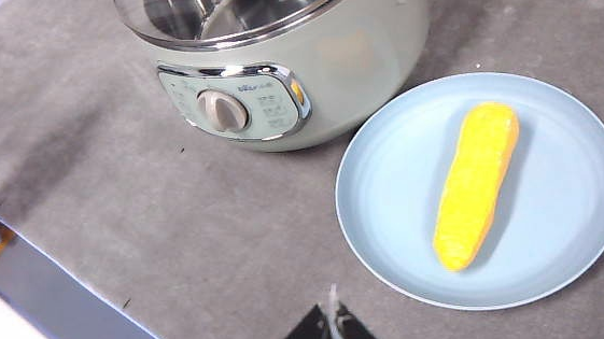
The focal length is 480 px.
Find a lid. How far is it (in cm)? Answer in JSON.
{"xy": [182, 6], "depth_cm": 43.3}
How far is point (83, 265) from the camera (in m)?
0.441
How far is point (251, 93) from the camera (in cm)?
35.0
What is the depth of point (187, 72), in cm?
35.3
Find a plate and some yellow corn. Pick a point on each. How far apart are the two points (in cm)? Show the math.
Plate: pixel (562, 195), depth: about 35.0 cm
Yellow corn: pixel (488, 139), depth: about 34.7 cm
Gap in the image plane: about 6.7 cm
Depth gap = 35.0 - 34.7 = 0.3 cm
Distance = sqrt(gap in the image plane^2 + depth gap^2) = sqrt(6.7^2 + 0.3^2) = 6.7 cm
